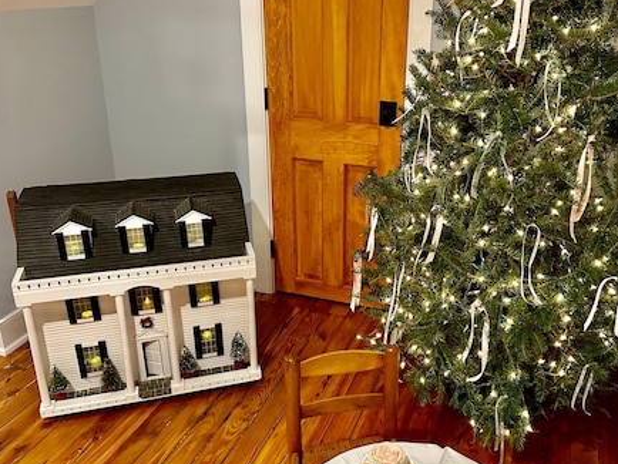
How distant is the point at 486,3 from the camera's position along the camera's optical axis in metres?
2.01

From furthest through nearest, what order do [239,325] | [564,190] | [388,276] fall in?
[239,325]
[388,276]
[564,190]

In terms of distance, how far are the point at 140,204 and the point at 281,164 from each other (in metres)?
0.95

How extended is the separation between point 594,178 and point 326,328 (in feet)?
5.78

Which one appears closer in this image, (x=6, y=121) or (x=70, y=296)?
(x=70, y=296)

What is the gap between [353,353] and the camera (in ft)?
6.52

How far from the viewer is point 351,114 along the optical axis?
130 inches

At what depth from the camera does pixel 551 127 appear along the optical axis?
1976 millimetres

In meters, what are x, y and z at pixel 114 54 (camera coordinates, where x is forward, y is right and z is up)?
(3.64, -1.03, 0.94)

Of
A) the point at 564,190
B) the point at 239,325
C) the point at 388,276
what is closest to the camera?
the point at 564,190

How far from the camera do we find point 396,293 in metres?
2.45

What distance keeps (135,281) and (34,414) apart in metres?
0.75

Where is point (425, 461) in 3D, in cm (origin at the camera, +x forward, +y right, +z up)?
(182, 32, -63)

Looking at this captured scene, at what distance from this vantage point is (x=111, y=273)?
2.72m

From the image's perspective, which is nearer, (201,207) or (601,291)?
(601,291)

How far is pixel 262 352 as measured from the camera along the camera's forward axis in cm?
329

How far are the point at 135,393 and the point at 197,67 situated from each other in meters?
1.65

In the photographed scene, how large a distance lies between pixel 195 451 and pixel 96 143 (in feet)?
6.12

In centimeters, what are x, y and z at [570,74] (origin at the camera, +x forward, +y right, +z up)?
(197, 79, 48)

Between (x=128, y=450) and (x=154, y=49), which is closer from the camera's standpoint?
(x=128, y=450)

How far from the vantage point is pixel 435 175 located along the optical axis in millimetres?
2228

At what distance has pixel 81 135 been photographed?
11.9 ft

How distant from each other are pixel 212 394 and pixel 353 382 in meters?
0.63
